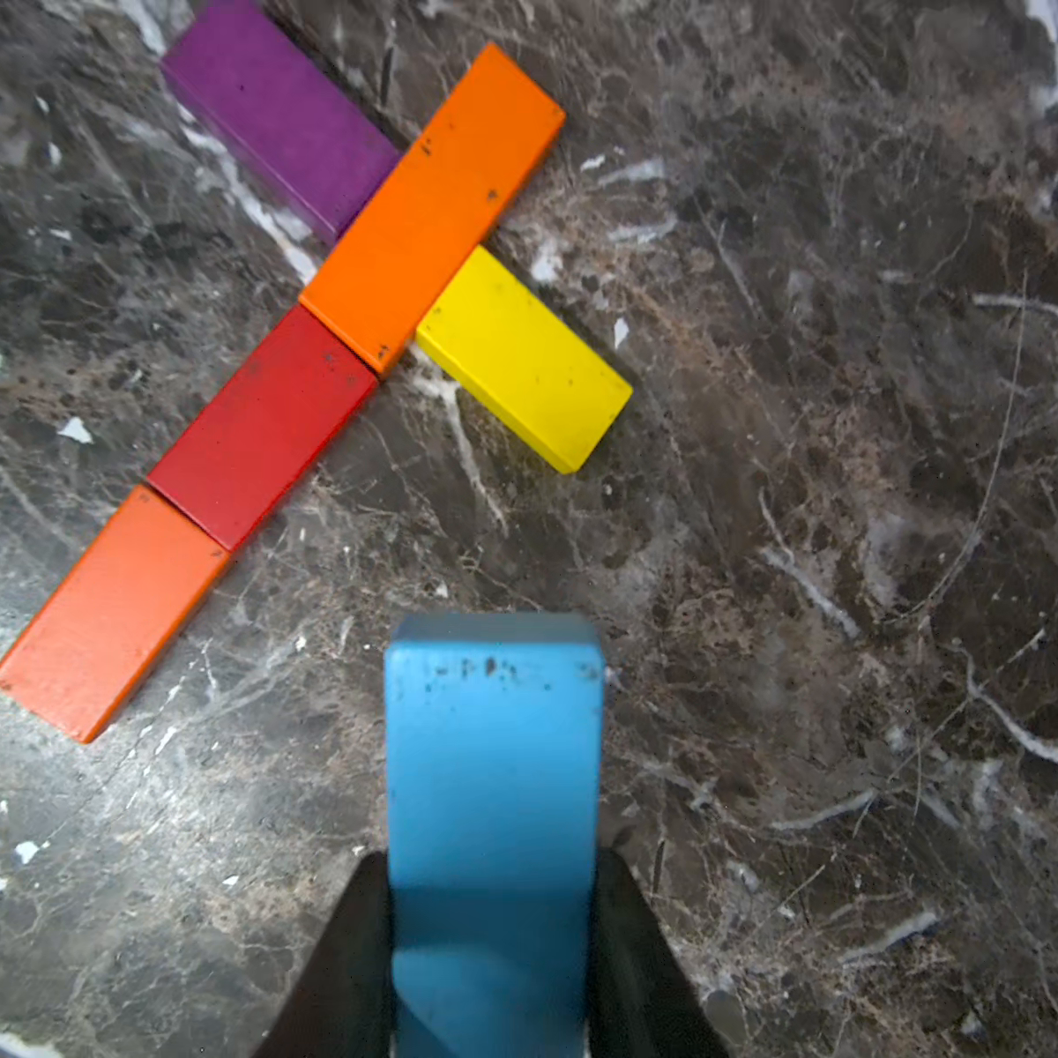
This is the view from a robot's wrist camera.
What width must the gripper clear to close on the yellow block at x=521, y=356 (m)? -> 0.032 m
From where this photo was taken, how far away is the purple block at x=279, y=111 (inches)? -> 6.2 in
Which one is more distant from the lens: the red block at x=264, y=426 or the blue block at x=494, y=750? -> the red block
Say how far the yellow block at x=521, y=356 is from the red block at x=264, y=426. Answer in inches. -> 2.9 in
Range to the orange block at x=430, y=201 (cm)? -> 16.6 cm
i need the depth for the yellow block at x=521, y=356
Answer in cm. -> 17.1 cm
